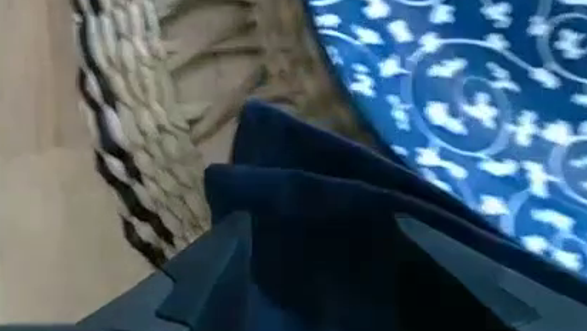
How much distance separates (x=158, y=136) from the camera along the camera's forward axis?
0.143 metres

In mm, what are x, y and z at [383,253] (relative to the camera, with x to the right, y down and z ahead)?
(20, 20, 106)

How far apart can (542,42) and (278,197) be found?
8.8 cm

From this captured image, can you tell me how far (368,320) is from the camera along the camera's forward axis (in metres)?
0.115

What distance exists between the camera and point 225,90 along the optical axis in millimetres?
146

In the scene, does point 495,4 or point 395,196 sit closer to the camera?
point 395,196

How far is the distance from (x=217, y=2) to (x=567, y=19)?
10.6 cm

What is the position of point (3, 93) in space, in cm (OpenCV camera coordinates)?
(-9.8, -2.4, 15.2)

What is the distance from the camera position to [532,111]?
0.131 meters

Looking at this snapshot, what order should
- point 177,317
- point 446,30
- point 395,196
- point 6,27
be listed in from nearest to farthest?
1. point 177,317
2. point 395,196
3. point 446,30
4. point 6,27

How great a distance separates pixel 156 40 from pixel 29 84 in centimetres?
4.7

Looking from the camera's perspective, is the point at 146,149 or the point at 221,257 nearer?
the point at 221,257

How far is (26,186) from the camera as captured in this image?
0.486ft

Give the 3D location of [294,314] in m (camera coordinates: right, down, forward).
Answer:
(0.000, 0.039, 0.122)

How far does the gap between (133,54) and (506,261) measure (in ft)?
0.400

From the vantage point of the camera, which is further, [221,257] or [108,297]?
[108,297]

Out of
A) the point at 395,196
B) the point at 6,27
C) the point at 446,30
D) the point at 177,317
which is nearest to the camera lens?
the point at 177,317

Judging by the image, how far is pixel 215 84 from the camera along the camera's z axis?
0.481 feet

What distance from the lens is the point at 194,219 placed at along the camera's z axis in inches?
5.52

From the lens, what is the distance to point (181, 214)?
0.461 ft

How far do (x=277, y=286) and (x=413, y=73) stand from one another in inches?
2.69

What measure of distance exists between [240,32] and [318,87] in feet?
0.105

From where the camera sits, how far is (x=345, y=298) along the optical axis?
4.61 inches
